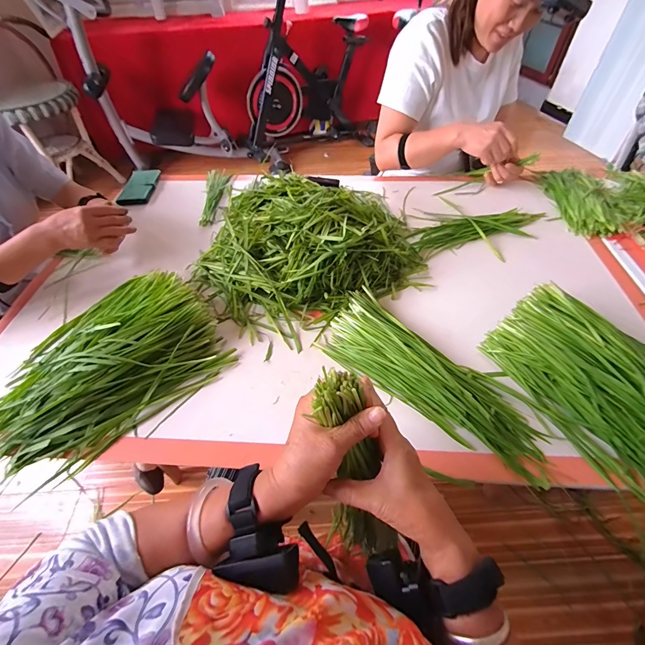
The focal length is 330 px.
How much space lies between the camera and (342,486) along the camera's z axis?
0.32 metres

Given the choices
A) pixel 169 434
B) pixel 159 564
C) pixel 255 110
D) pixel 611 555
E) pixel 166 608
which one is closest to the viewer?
pixel 166 608

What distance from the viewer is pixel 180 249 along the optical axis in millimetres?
793

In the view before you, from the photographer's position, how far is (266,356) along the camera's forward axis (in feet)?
1.82

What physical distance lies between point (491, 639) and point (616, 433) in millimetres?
325

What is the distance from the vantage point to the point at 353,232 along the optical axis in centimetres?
60.2

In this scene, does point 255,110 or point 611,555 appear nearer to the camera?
point 611,555

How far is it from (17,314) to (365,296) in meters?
0.66

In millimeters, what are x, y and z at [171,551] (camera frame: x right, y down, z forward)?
(-131, 199, 286)

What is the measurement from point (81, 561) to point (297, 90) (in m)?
2.88

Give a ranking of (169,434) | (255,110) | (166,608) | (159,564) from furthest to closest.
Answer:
1. (255,110)
2. (169,434)
3. (159,564)
4. (166,608)

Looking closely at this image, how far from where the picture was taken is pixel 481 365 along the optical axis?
0.53 m

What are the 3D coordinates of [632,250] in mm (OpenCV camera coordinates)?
(659, -154, 702)

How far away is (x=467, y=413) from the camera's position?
46.4 centimetres

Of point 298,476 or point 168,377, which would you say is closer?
point 298,476

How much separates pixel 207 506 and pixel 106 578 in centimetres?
8.4

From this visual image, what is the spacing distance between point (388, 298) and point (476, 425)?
0.27m

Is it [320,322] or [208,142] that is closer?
[320,322]

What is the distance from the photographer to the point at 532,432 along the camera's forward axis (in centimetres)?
46.3

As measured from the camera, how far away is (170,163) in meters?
2.39

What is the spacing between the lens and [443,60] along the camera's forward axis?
83.6 centimetres

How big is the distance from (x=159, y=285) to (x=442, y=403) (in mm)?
497

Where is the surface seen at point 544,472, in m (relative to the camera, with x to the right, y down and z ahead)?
(0.294, 0.198, 0.436)
